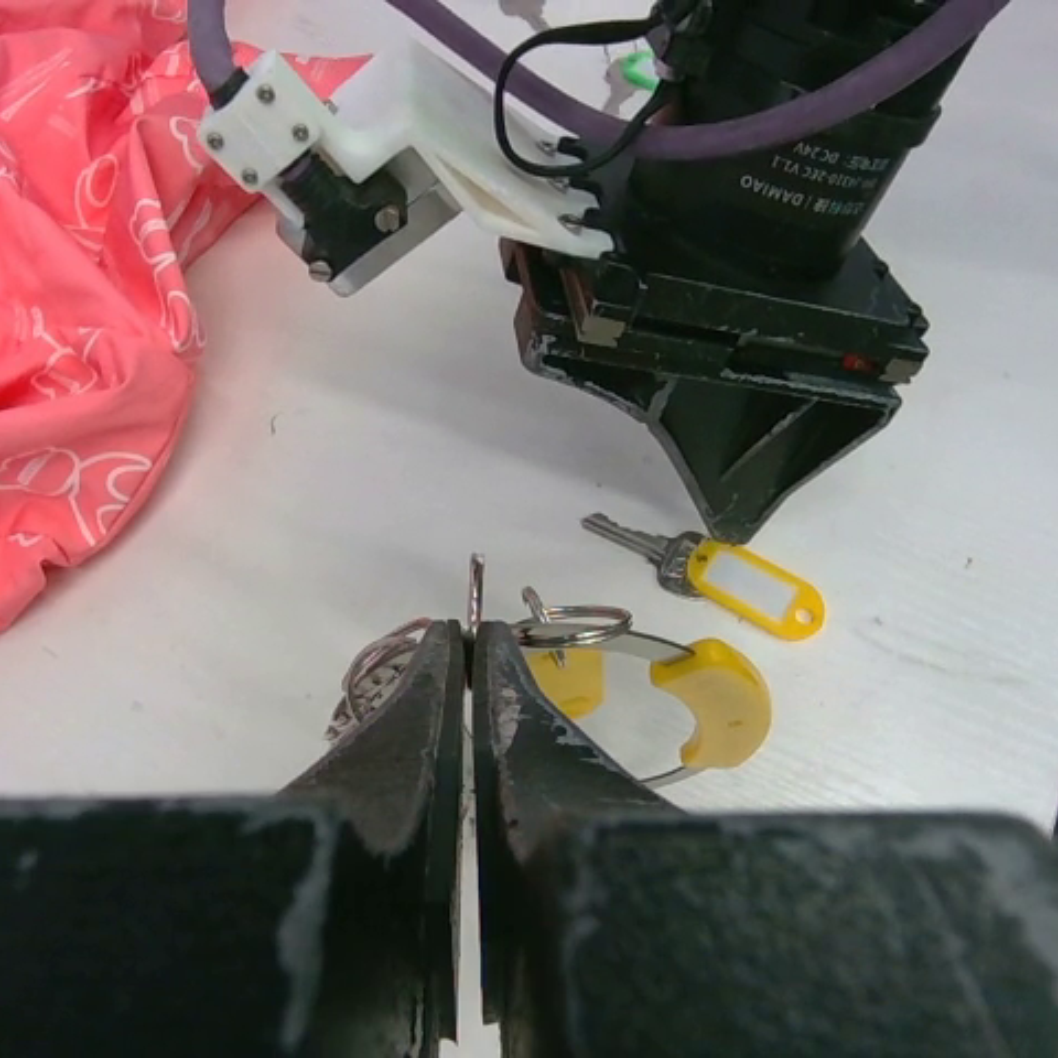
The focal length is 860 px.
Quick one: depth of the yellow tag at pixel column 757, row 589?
29.6 cm
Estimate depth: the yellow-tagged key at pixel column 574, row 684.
18.2 cm
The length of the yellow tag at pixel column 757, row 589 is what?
4.8 cm
